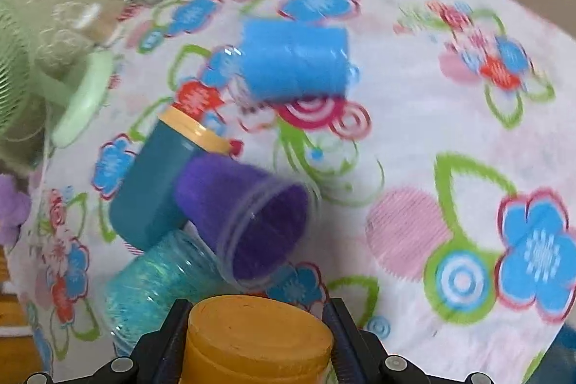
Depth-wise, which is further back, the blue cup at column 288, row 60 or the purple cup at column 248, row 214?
the blue cup

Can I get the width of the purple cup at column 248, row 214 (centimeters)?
about 5.9 cm

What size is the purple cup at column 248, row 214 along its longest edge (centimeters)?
about 8.9 cm

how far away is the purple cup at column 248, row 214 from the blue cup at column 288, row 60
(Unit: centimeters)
about 11.3 cm

